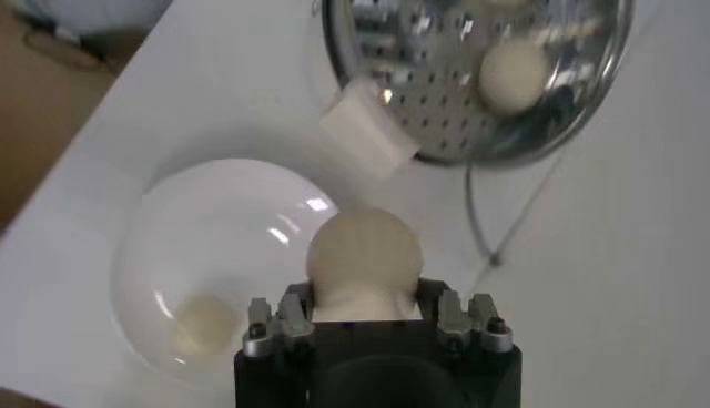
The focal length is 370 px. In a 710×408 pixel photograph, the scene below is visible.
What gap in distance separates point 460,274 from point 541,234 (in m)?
0.169

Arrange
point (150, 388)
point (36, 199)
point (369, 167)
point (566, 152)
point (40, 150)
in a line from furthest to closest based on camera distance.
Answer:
point (40, 150) > point (566, 152) > point (150, 388) > point (36, 199) > point (369, 167)

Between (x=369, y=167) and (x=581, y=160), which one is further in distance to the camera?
(x=581, y=160)

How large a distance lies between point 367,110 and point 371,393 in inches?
9.59

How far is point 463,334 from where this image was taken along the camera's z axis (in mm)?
150

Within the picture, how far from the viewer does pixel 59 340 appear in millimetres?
451

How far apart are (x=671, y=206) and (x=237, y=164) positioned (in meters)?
0.803

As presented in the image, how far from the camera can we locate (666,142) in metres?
0.677

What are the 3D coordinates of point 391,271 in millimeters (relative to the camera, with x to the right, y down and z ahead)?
(21, 38, 229)

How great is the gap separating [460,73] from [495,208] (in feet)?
0.954

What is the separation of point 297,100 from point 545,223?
472 mm

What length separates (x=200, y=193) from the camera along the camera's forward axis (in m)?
0.462

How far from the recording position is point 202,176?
45.3 cm

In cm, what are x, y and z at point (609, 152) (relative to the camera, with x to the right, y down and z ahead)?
(45.7, -10.5, 65.6)

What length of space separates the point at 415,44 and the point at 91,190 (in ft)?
1.347

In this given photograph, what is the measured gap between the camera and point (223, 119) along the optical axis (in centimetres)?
46.7

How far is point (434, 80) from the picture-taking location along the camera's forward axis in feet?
1.267

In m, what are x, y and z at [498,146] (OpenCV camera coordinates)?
(0.149, -0.067, 0.385)

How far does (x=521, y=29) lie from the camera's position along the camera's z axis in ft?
1.325

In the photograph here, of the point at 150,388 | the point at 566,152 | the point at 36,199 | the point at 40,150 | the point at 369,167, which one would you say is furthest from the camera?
the point at 40,150

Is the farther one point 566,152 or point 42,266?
point 566,152

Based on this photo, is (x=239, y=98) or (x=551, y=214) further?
(x=551, y=214)

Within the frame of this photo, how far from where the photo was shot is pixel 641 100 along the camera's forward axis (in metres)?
0.644
